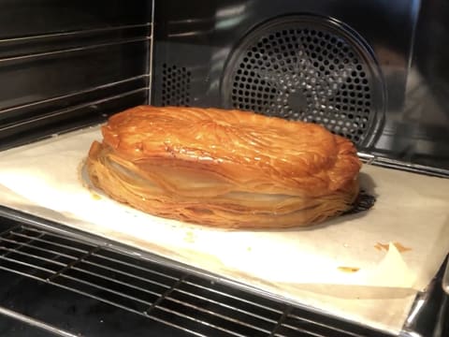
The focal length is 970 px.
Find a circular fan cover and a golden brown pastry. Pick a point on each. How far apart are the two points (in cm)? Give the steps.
Circular fan cover: pixel (308, 77), depth ≈ 118.3 cm
Golden brown pastry: pixel (224, 168), depth ≈ 94.9 cm
Difference across the image ≈ 15.1 cm
Depth difference = 118.3 - 94.9 = 23.4 cm
Total distance = √(difference across the image² + depth difference²) = √(15.1² + 23.4²) = 27.8 cm
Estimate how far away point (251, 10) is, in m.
1.194
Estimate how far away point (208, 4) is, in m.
1.223
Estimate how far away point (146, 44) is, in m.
1.292
